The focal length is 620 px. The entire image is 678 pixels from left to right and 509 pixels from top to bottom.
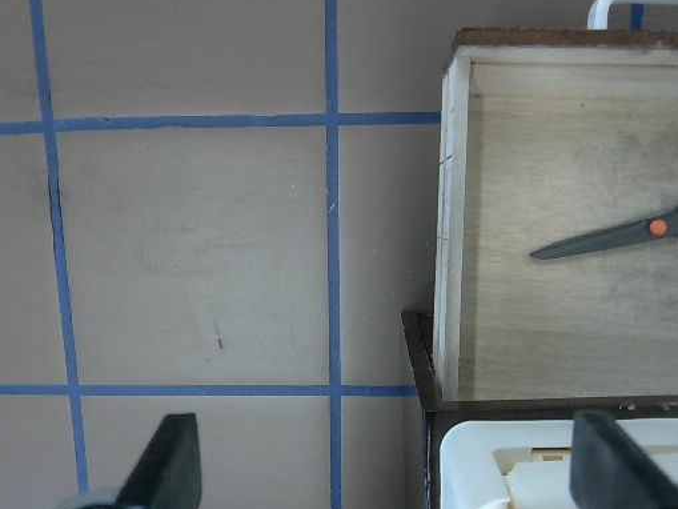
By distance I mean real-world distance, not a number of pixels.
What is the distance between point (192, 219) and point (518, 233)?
276 mm

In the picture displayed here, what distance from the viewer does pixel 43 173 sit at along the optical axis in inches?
21.09

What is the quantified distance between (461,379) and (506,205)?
0.386 ft

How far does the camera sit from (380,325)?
0.54 metres

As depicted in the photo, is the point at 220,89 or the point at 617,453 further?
the point at 220,89

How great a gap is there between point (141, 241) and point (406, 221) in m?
0.23

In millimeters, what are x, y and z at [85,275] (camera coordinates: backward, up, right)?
(-549, -18, -223)

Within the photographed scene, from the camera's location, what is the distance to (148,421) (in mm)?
568

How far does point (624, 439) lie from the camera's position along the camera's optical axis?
0.12 m

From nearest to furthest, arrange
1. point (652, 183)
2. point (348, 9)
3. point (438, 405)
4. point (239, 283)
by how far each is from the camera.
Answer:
point (438, 405) < point (652, 183) < point (348, 9) < point (239, 283)

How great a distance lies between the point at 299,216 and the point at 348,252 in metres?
0.05

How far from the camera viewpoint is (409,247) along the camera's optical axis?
530 millimetres

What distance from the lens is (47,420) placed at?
574 mm

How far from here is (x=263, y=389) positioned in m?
0.56

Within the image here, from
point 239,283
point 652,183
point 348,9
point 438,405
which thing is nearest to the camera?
point 438,405

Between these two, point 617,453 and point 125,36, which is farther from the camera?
point 125,36

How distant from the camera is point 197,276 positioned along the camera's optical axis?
1.783 ft

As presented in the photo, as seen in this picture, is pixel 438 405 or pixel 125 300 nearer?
pixel 438 405

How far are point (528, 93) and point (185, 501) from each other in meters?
0.35

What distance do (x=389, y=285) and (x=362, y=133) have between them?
0.13 meters

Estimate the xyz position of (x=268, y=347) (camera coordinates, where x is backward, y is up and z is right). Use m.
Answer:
(-0.551, -0.082, -0.063)

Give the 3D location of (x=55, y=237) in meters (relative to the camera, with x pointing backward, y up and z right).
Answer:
(-0.545, 0.014, -0.248)

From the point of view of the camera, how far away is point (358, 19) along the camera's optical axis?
1.648ft
